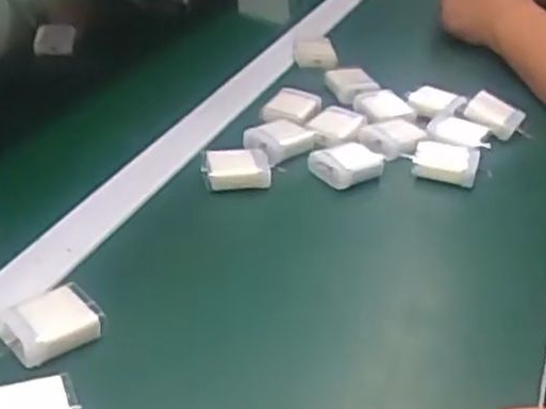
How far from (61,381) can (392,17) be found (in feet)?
2.739

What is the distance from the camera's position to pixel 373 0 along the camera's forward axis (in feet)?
3.474

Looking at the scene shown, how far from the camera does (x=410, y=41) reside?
1.152m

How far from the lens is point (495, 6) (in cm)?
84.3

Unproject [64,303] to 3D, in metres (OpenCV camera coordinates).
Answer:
(-0.125, 0.059, 0.458)

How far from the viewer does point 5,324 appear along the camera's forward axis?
0.444 metres

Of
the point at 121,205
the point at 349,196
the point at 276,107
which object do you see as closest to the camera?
the point at 121,205

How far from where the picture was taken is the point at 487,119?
70.8 cm

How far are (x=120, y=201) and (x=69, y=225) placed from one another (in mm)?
48

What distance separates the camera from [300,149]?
0.645 meters

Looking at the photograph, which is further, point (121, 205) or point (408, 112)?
point (408, 112)

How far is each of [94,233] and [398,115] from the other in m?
0.313

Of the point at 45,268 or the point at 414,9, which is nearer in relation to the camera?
the point at 45,268

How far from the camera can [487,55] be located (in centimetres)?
86.1

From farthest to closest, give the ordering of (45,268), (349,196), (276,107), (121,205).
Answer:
(276,107), (349,196), (121,205), (45,268)

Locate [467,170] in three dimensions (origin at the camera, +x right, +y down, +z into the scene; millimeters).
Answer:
(157, -27, 635)

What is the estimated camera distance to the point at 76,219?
1.785 feet

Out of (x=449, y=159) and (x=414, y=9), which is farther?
(x=414, y=9)

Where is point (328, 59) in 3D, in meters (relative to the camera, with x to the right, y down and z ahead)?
(0.060, -0.158, 0.837)

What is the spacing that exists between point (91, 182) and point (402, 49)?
60.8cm

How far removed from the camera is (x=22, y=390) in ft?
1.296

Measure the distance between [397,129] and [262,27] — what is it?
153.1cm

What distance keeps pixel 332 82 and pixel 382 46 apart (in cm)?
35.5
